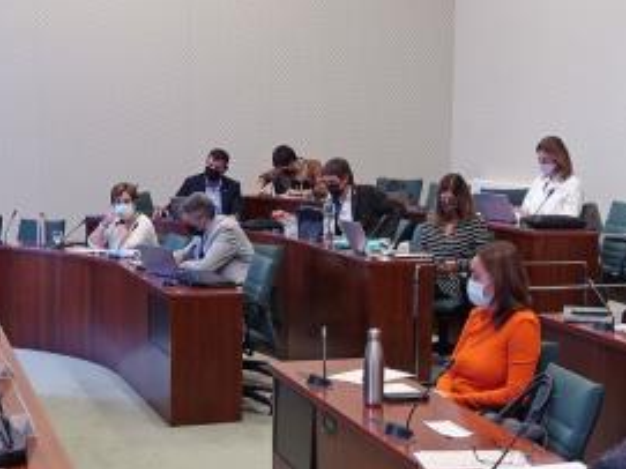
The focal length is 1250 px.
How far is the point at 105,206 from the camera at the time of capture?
1126cm

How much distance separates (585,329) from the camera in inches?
204

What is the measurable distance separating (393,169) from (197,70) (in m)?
2.11

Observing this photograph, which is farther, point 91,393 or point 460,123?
point 460,123

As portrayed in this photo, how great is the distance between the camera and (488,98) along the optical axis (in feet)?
37.9

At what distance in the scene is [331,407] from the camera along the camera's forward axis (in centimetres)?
404

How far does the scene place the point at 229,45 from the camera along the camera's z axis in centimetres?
1156

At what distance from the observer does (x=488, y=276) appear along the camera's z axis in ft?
14.3

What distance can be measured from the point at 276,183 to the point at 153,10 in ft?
6.41

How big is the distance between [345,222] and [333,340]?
0.72 meters

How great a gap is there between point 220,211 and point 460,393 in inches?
214

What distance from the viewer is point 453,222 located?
24.0 ft

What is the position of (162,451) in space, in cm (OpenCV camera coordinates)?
(-73, 106, 609)

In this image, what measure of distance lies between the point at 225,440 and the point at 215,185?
399 centimetres

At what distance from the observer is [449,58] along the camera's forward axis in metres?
12.3

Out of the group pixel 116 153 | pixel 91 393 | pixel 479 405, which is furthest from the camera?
pixel 116 153

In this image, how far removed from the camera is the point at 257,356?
8.39 meters

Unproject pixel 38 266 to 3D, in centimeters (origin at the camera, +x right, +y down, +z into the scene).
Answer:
(-184, 23, 868)

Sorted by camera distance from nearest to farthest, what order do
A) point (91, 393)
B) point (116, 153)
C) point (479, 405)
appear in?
1. point (479, 405)
2. point (91, 393)
3. point (116, 153)

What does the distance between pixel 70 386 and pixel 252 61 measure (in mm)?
4783

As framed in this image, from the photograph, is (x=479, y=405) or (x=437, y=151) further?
(x=437, y=151)

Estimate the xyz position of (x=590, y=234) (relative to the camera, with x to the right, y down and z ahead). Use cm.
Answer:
(174, 0, 772)
